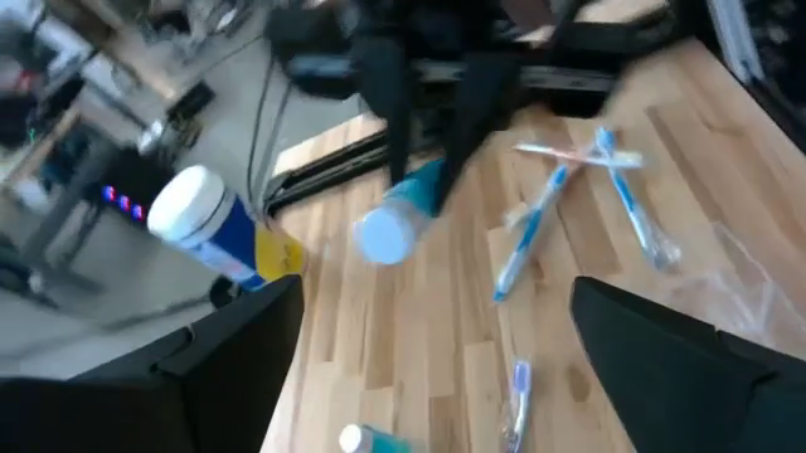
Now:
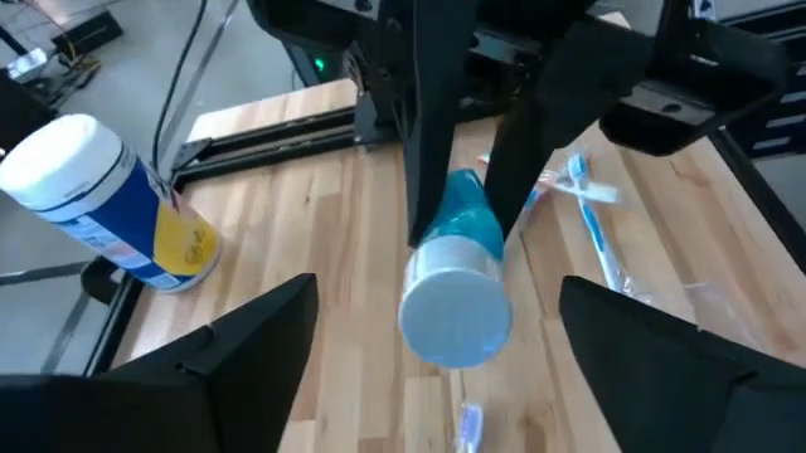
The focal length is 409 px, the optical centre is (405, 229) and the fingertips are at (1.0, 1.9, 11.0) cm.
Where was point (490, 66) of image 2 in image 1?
[449, 82]
